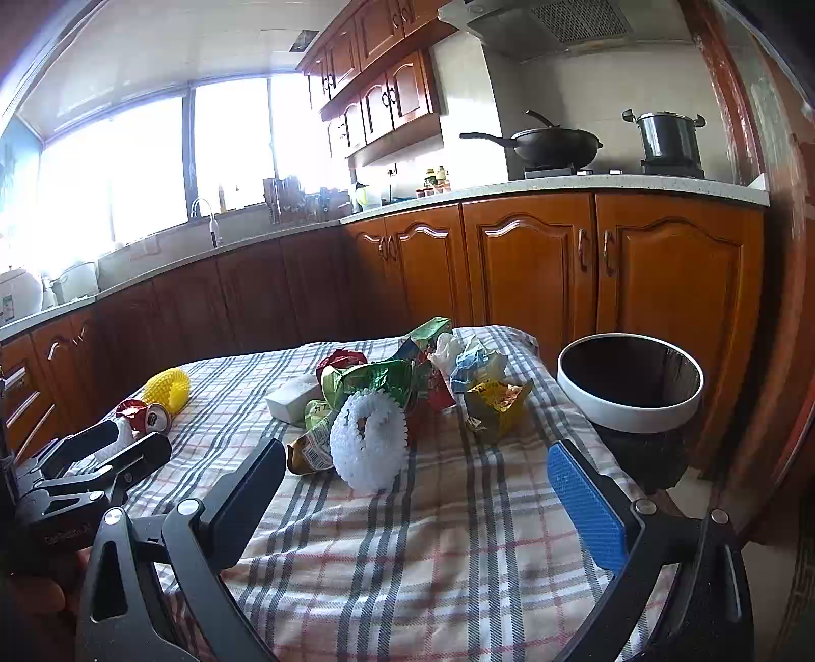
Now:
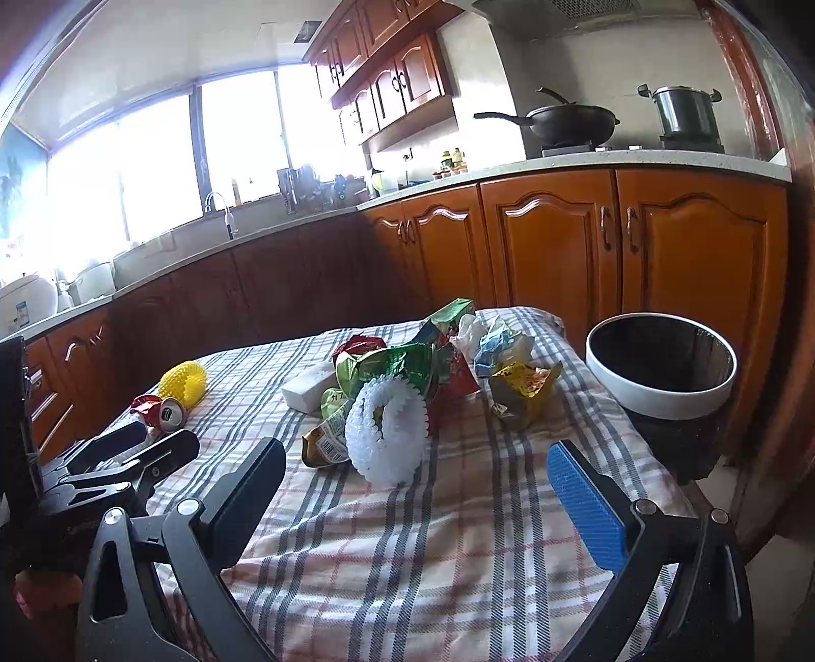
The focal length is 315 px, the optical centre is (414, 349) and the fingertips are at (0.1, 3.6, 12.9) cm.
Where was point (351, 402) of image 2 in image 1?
[335, 413]
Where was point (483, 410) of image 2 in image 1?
[458, 424]
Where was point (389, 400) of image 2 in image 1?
[371, 412]
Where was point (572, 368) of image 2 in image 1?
[543, 385]
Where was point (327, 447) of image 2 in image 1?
[312, 455]
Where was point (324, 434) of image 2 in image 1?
[309, 442]
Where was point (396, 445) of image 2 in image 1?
[377, 454]
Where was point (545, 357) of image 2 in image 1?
[518, 375]
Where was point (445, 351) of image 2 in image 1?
[424, 367]
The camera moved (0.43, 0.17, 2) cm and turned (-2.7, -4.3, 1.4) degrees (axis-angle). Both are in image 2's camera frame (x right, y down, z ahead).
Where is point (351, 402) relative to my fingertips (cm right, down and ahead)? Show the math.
In image 1: (335, 413)
Lens distortion: too large to triangulate
Estimated depth: about 25.8 cm
Right of the camera: about -5.3 cm
Down from the camera: about 4.4 cm
Offset = (right, down, depth) - fingertips = (-5.3, 4.4, 25.8) - (0.1, 3.6, 12.9) = (-5.4, 0.8, 12.9) cm
Between the fingers? no
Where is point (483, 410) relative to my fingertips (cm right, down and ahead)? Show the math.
In image 1: (458, 424)
Lens distortion: small
With the camera's turn undone = (458, 424) rotated by (2.7, 4.3, -1.4) degrees = (483, 408)
Shift in y = 408 - 410 = -2 px, too small to triangulate
Estimated depth: about 29.5 cm
Right of the camera: about 6.6 cm
Down from the camera: about 5.9 cm
Offset = (right, down, depth) - fingertips = (6.6, 5.9, 29.5) - (0.1, 3.6, 12.9) = (6.5, 2.3, 16.6) cm
Between the fingers? no
